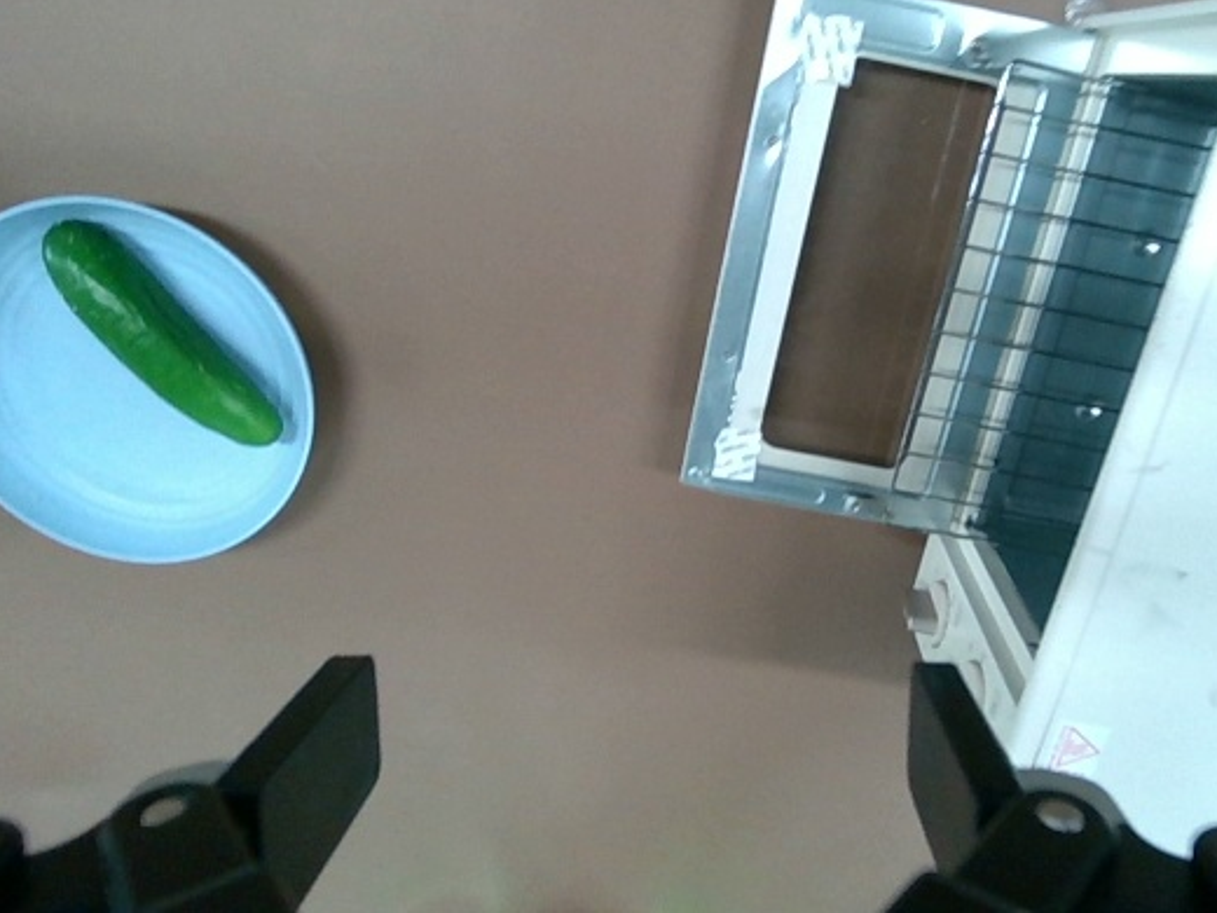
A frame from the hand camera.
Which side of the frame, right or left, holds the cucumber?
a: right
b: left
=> b
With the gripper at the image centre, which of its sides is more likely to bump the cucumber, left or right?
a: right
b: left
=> b
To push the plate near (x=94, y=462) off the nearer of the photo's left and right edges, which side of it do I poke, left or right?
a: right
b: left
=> a
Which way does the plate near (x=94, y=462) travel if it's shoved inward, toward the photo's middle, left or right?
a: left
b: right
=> b
